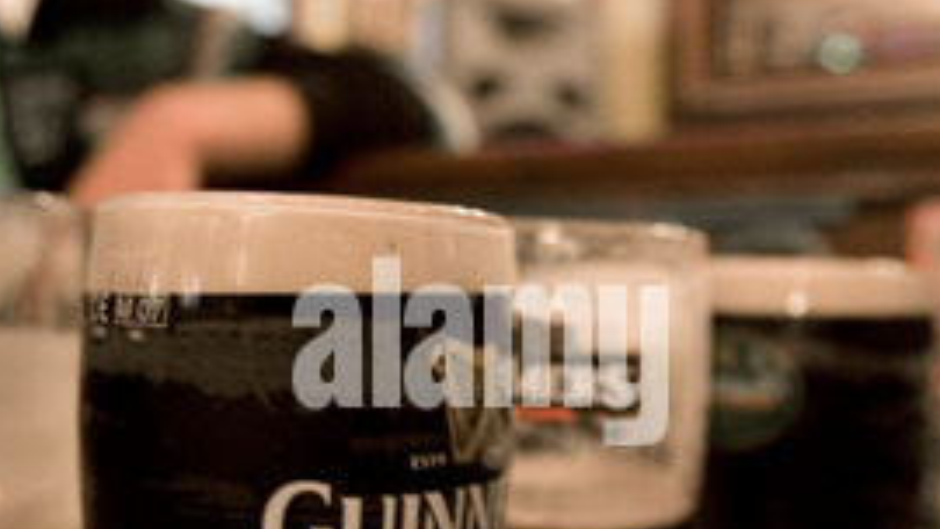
Operator: Tell me the distance from the camera to the glass rim near (297, 207). Report lengths in inches. Reply in plain English.
Robot: Looks like 12.0in.
Operator: What does the glass rim near (297, 207) measure lengthwise, in inches? Reply in plain English.
Robot: Roughly 2.9in.
